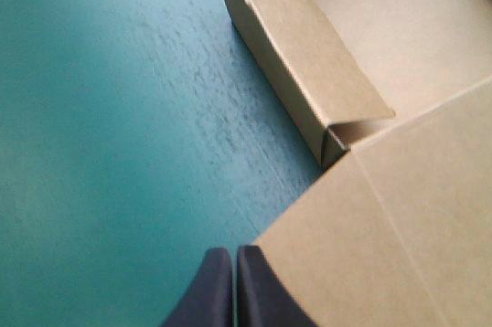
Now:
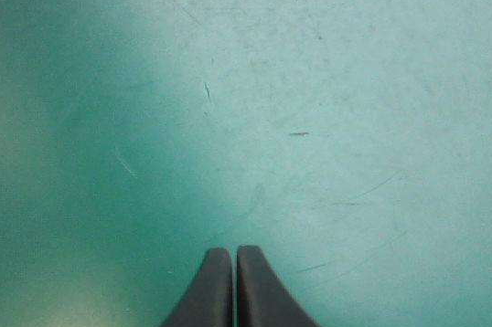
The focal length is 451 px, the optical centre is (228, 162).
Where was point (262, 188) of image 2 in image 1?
out of view
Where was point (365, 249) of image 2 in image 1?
out of view
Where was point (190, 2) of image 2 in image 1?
hidden
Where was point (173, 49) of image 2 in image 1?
hidden
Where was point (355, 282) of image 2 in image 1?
out of view
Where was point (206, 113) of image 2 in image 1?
out of view
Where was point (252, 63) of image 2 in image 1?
hidden
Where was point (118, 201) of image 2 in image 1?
out of view
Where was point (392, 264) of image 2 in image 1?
out of view
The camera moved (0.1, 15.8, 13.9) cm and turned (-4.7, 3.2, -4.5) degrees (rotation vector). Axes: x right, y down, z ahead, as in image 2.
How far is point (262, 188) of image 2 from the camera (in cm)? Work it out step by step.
Same point in image 1: out of view, so can't triangulate
Estimated depth ≈ 23.3 cm
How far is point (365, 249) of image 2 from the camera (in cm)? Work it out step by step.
Same point in image 1: out of view, so can't triangulate
Estimated depth ≈ 22.4 cm
